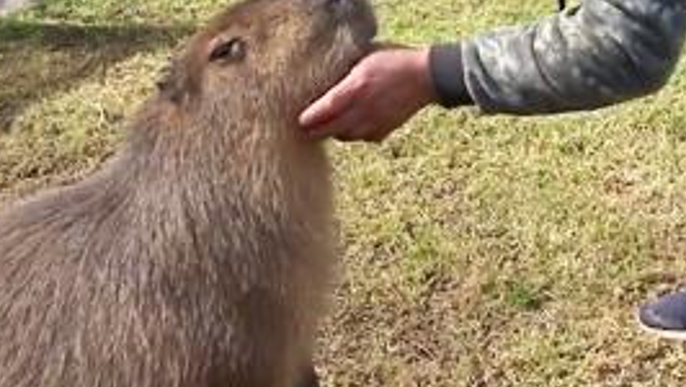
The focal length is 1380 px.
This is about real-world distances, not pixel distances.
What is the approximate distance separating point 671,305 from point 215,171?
4.38 ft

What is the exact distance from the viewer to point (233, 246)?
2.58 meters

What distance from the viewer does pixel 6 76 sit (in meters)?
5.10

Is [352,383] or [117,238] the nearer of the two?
[117,238]

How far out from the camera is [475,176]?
4134 mm

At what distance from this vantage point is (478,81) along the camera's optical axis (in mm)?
2238

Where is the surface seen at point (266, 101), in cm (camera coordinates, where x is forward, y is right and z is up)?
(256, -14, 17)

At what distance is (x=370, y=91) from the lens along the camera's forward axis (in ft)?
7.64

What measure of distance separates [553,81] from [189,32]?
344cm

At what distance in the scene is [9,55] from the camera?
5.31 metres

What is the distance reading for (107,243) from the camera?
261 cm

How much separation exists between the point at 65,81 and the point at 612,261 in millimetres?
2258

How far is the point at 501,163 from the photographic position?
4.21 meters

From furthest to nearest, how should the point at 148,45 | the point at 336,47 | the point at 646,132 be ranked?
1. the point at 148,45
2. the point at 646,132
3. the point at 336,47

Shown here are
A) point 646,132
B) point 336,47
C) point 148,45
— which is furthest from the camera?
point 148,45

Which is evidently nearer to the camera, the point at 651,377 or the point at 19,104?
the point at 651,377

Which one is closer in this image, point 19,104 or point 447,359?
point 447,359

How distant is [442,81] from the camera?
2269mm

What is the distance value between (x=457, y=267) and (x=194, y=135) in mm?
1259

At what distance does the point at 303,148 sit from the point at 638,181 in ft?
5.76

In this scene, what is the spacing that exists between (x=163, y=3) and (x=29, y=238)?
10.8 ft

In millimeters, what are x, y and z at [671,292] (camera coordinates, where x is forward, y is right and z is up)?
(3487, 834, -252)

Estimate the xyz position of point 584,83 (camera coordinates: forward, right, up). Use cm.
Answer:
(219, 39, 17)
